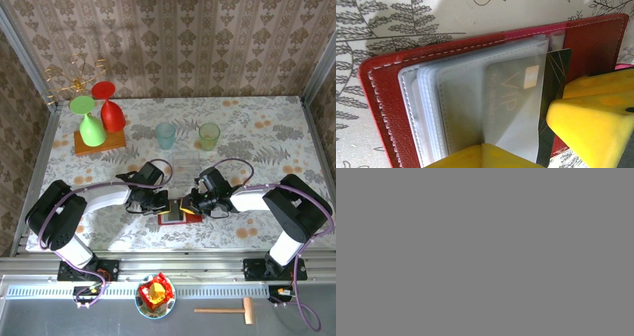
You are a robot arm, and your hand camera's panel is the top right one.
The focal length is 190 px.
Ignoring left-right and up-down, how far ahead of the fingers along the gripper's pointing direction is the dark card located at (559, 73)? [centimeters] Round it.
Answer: about 3 cm
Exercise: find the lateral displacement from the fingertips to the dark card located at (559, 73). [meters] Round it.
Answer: 0.04 m to the right
